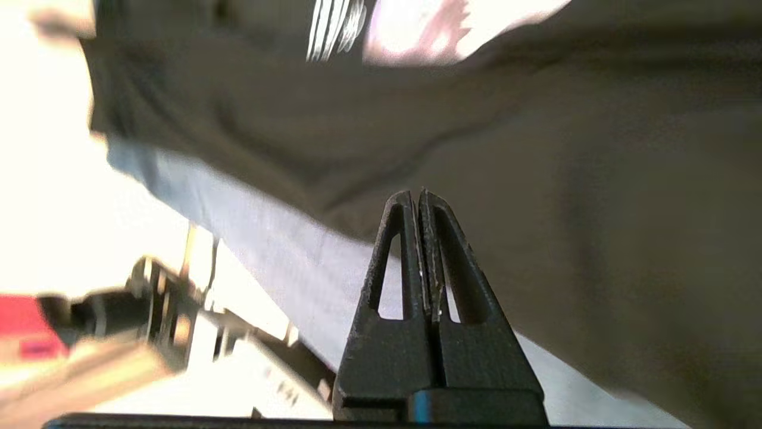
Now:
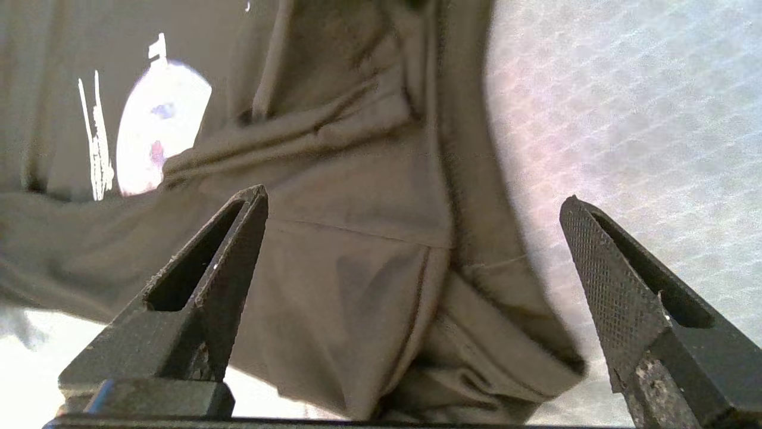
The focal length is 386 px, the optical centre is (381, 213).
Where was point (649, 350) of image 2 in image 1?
on the gripper
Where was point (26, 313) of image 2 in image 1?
[163, 161]
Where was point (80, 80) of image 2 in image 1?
out of view
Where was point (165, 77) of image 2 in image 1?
out of view
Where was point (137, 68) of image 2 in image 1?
out of view
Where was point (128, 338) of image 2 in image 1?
on the gripper
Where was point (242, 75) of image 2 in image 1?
out of view
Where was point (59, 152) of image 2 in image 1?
out of view
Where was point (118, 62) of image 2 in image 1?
out of view
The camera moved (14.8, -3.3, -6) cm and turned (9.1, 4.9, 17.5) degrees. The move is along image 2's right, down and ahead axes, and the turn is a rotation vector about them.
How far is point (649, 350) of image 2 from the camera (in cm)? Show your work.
Same point in image 1: it moves with the camera, so can't triangulate
Depth ≈ 7.6 cm
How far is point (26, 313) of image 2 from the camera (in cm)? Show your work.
Same point in image 1: (163, 161)
Lens distortion: small
Corrected for the turn = (163, 161) rotated by (-9.1, -4.9, -17.5) degrees = (120, 298)
Parallax in x = 120 - 26 = 94 px
Pixels from centre = 120 - 381 = -261 px
Depth = (focal length · move right - pixels from centre · move ahead) / parallax = (386 · 14.8 - (-261) · (-6)) / 94 = (5712.8 - 1566) / 94 = 4146.8 / 94 = 44.1 cm
